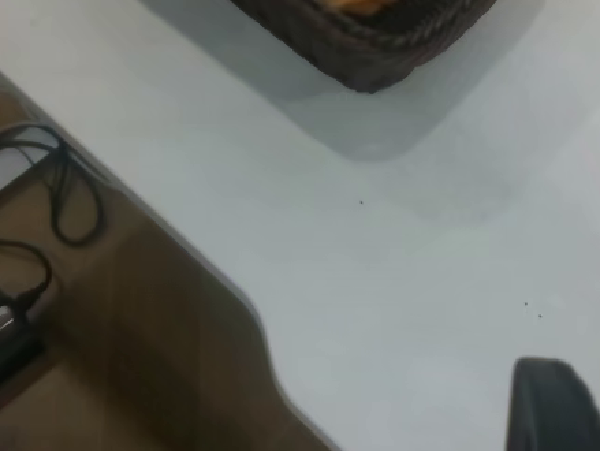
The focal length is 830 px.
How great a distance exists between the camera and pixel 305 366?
42.6 centimetres

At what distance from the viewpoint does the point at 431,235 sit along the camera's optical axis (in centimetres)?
46.4

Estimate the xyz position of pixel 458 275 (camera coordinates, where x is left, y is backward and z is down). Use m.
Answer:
(-0.087, -0.455, 0.027)

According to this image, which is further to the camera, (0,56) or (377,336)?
(0,56)

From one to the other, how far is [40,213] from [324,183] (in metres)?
1.022

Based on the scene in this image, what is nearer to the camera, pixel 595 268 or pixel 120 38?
pixel 595 268

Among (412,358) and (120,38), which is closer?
(412,358)

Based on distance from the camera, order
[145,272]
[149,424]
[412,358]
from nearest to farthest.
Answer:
[412,358] < [149,424] < [145,272]

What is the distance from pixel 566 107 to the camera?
50.9 centimetres

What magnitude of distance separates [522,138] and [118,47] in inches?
9.78

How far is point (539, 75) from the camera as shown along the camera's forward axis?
517 mm

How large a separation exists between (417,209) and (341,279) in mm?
63

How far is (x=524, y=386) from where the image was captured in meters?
0.118

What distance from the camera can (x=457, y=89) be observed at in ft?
1.665

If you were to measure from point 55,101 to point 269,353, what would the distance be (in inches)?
7.59

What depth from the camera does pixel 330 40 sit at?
408 mm

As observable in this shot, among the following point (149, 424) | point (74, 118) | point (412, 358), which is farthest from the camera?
point (149, 424)

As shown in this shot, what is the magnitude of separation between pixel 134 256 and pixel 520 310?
990 millimetres

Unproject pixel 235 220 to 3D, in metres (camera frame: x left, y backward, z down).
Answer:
(0.035, -0.458, -0.003)

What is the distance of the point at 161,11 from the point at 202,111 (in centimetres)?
7.7

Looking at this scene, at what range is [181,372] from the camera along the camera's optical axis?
50.31 inches

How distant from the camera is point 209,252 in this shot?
0.448m

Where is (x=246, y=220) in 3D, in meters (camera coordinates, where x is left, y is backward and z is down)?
(0.029, -0.458, -0.003)
